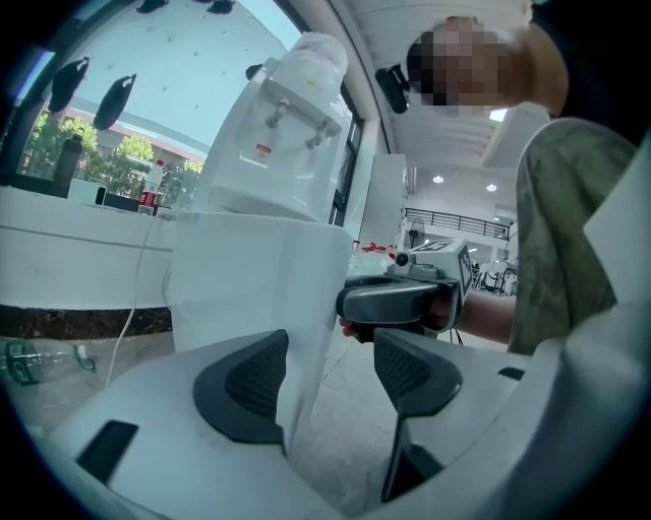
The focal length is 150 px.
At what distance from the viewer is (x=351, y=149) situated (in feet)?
6.091

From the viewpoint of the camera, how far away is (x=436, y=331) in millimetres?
137

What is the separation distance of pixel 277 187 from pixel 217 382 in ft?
1.165

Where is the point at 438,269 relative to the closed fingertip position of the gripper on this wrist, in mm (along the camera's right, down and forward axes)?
(118, -41, 44)

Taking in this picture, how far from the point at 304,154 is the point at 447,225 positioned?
8.913 m

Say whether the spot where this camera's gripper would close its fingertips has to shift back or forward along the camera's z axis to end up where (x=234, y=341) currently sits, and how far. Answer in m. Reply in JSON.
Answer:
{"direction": "back", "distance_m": 0.045}

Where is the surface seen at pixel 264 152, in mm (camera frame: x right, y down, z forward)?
(-142, -236, 286)

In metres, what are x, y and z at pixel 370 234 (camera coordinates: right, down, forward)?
(0.502, -0.300, 1.799)

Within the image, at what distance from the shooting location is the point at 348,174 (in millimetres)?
1916

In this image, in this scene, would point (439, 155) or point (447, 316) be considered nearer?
point (447, 316)

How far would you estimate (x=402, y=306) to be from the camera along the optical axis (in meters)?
0.122

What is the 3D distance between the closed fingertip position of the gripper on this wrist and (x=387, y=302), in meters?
0.044

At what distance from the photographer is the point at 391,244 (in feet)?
5.526

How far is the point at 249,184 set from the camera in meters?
0.277

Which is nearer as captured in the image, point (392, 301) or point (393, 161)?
point (392, 301)

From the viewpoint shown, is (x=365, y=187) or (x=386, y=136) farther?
(x=386, y=136)

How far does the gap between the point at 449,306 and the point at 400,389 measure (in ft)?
0.389

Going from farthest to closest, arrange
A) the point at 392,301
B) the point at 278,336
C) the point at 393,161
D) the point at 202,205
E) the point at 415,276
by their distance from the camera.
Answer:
the point at 393,161, the point at 202,205, the point at 415,276, the point at 392,301, the point at 278,336

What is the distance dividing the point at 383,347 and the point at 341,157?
0.452 m

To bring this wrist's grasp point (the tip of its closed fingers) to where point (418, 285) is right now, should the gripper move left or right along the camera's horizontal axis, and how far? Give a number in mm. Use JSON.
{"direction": "right", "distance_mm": 78}

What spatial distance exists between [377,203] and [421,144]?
2089 mm

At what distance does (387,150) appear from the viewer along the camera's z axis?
8.292 ft

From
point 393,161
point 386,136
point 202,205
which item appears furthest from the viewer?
point 386,136

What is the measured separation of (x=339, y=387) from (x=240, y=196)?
546 mm

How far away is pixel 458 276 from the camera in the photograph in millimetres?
136

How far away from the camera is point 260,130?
267 millimetres

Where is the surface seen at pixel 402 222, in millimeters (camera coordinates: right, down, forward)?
(1003, -496, 1960)
